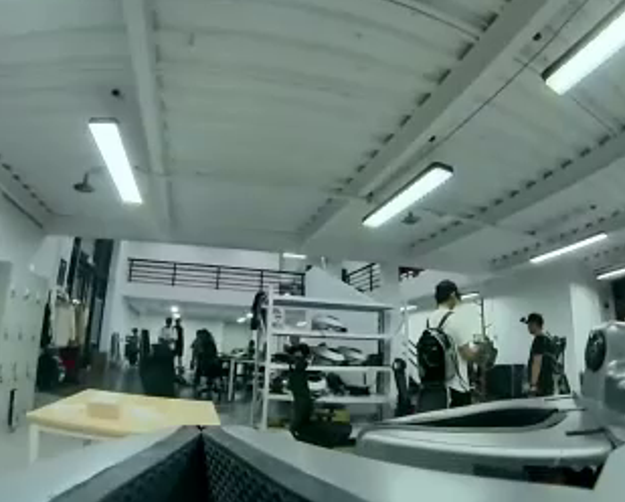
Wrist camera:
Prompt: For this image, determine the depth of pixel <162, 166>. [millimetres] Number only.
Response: 2341

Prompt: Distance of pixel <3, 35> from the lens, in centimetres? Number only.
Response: 98.7

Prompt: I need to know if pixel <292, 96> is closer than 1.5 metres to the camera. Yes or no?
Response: no

